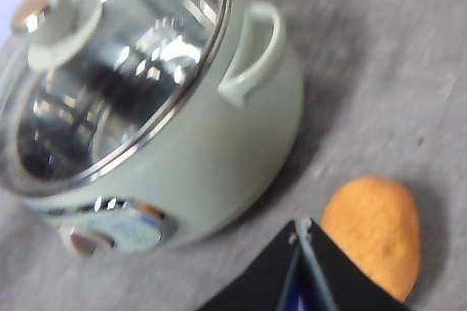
If the image were rotated by four quarter turns, would the lid knob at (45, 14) sit on the right or left?
[A] right [B] left
=> [B]
If a tag for the gripper must sit beside it facing away from the lid knob, should it go on the gripper's right or left side?
[A] right [B] left
=> [A]
